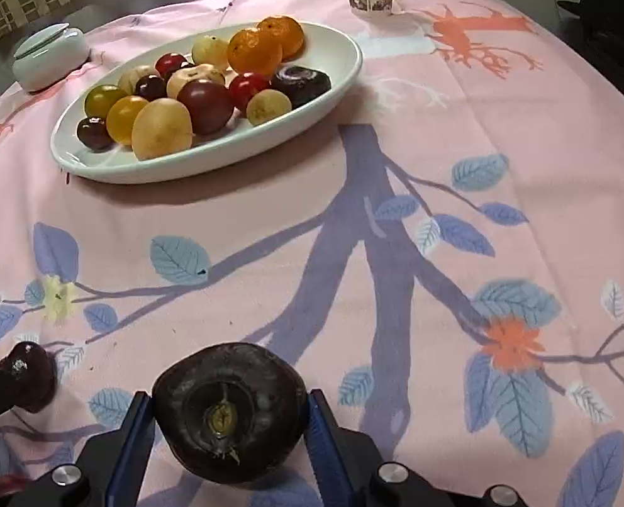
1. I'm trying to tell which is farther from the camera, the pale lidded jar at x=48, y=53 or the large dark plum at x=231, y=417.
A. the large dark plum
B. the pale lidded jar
B
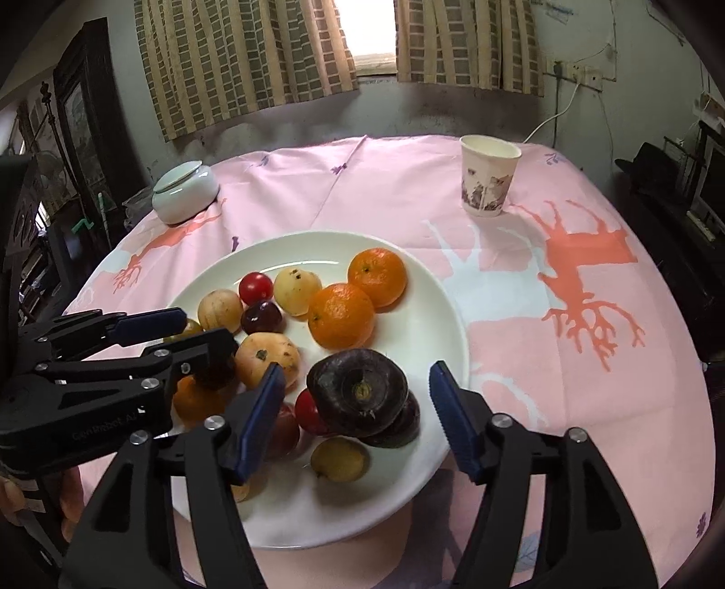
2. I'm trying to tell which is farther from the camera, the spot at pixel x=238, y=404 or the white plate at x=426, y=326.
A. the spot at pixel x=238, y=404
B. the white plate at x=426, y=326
B
